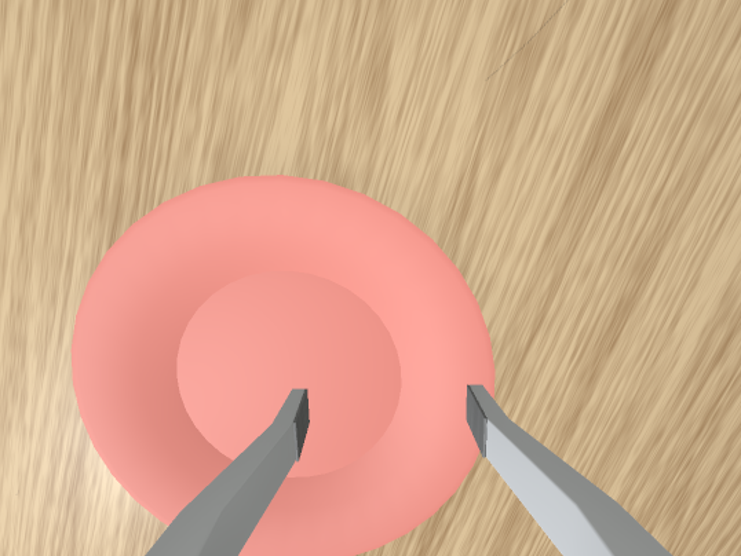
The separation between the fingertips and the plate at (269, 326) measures 72 millimeters.
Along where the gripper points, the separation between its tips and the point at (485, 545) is 47 millimeters.
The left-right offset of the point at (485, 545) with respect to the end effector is 60 millimeters to the right.
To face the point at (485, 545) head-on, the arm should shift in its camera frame down.
